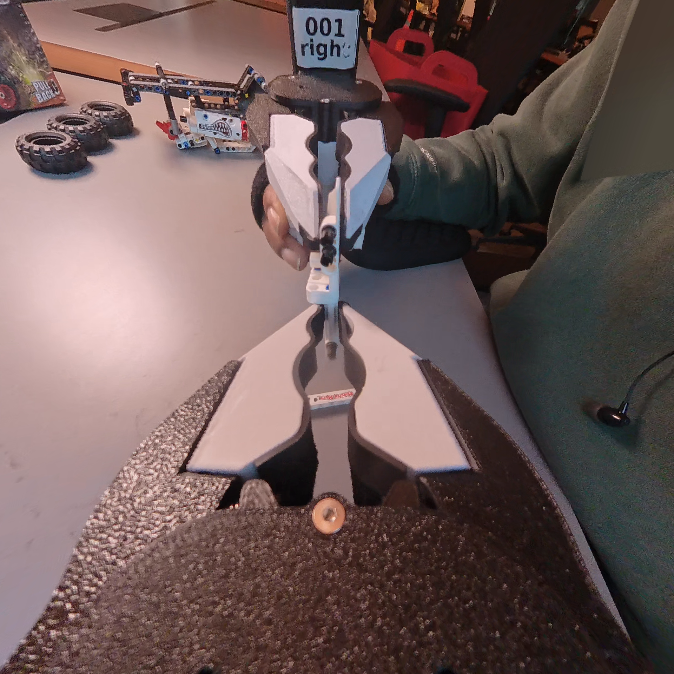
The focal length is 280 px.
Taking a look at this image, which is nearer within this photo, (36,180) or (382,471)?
(382,471)

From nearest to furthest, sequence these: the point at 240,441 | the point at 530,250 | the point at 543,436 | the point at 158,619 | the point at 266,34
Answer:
the point at 158,619
the point at 240,441
the point at 543,436
the point at 266,34
the point at 530,250

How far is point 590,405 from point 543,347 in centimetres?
5.0

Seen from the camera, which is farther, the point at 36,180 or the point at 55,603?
the point at 36,180

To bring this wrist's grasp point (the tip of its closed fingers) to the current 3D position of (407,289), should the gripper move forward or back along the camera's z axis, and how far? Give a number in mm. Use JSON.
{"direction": "forward", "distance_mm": 148}

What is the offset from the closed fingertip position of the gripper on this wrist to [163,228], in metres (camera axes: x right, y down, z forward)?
(-0.177, -0.096, 0.135)

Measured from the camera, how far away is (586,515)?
182 millimetres

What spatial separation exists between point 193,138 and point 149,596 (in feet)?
1.622

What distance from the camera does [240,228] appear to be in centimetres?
31.2

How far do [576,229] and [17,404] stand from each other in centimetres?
39.6

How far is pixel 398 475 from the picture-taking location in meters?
0.066

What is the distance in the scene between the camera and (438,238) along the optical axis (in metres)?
0.337

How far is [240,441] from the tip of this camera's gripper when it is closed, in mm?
95

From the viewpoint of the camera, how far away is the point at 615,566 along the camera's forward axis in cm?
16.9

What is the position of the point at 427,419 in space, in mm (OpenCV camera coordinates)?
(24, 22, 76)

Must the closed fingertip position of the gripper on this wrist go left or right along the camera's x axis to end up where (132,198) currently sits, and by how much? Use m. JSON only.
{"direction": "left", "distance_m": 0.222}

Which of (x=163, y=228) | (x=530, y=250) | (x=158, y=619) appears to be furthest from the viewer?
(x=530, y=250)

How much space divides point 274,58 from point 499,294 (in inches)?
31.64

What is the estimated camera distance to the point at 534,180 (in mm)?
305

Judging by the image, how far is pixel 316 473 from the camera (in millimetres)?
175

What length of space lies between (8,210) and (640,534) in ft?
1.778

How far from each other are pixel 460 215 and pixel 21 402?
16.68 inches

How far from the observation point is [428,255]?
32.6cm

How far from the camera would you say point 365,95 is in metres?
0.177

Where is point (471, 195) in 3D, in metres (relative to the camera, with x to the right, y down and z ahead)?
(0.157, -0.164, 0.328)

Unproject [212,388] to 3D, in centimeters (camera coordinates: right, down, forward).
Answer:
(-3.7, 1.5, 8.5)

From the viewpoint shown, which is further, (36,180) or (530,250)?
(530,250)
